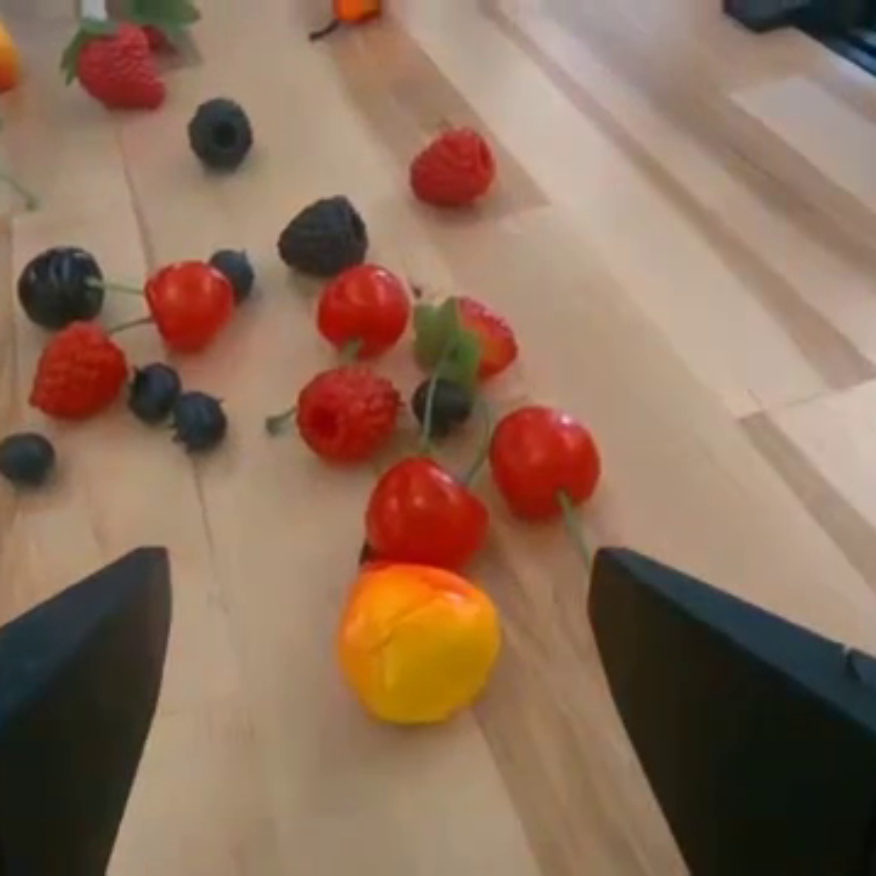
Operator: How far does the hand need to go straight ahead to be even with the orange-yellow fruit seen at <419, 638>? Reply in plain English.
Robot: Approx. 2.4 cm.
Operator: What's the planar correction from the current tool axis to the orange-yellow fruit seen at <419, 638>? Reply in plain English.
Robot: 0.7 cm right and 2.5 cm down, roughly.
